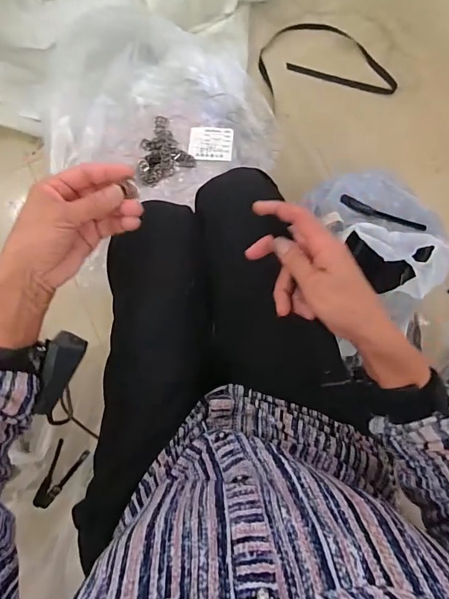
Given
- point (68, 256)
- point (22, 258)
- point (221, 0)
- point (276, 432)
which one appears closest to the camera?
point (22, 258)

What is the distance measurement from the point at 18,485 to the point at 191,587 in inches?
27.90

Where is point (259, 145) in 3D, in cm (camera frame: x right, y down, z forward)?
(6.2, -27.6, 66.9)

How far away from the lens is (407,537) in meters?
0.240

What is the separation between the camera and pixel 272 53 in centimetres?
83.8

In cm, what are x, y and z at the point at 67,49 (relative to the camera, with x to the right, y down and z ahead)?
(-27.7, -44.2, 64.4)

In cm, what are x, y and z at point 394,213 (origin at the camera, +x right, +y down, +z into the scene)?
(29.1, -15.0, 66.1)

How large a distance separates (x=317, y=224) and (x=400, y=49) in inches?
31.10

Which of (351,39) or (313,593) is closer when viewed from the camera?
(313,593)

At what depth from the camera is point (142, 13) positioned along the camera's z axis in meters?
0.718

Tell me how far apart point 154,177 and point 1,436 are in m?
0.464

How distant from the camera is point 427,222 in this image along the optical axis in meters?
0.655

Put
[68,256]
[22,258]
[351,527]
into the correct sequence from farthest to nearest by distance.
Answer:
[68,256]
[22,258]
[351,527]

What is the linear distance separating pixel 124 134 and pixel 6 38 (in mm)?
336

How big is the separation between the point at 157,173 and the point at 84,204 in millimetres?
361

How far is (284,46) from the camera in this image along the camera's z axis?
845mm

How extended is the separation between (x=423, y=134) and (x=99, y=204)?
81.8 centimetres

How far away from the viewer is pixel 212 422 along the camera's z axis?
0.416 metres

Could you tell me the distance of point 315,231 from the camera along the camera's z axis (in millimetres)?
321

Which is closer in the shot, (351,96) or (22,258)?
(22,258)

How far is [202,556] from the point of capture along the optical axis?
23.6 cm

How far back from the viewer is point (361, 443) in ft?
1.431

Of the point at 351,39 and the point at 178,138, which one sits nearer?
the point at 178,138
